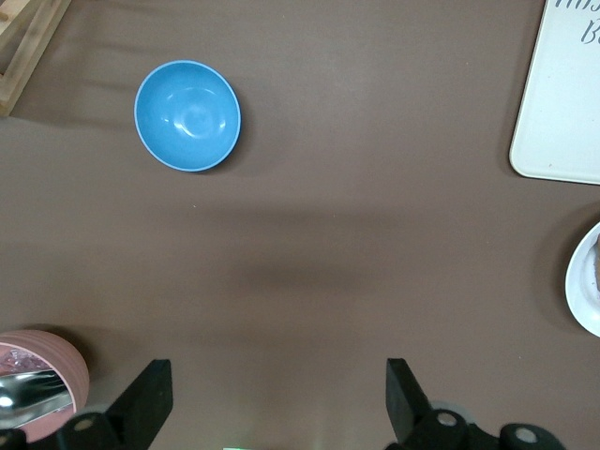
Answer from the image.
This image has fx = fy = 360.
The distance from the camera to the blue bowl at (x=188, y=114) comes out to 0.489 m.
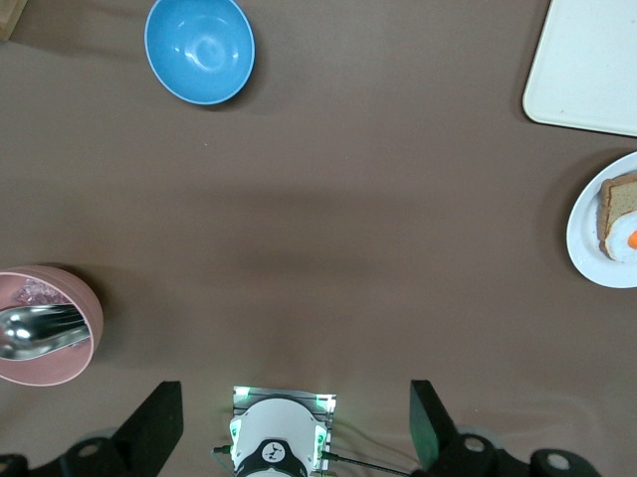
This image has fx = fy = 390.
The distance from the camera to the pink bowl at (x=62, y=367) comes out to 0.610 m.
